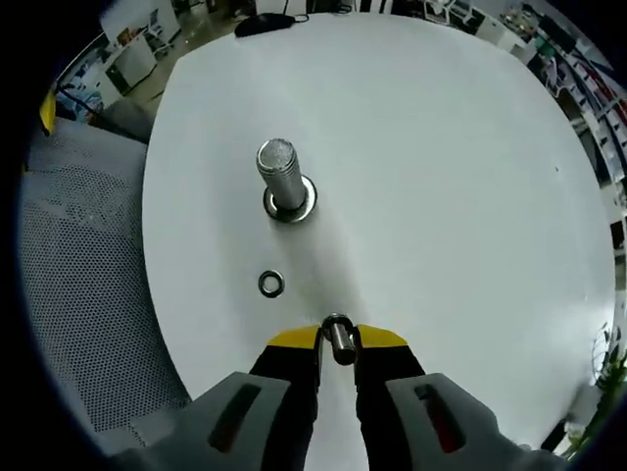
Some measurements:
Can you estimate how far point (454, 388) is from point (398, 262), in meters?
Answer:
About 0.104 meters
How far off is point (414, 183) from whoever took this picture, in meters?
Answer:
About 0.158 meters
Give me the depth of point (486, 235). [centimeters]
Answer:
About 15.0 centimeters
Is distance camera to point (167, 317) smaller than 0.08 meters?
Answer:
No
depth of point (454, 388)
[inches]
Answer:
About 1.8 inches
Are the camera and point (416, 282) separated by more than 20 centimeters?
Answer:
No
